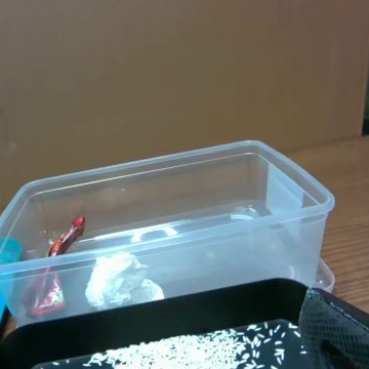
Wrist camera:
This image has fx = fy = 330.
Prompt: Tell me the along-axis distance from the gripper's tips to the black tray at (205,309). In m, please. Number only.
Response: 0.15

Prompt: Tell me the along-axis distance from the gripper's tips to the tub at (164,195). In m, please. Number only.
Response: 0.34

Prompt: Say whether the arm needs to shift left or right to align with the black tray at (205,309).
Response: right

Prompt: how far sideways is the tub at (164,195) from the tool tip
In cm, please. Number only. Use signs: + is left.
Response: -3

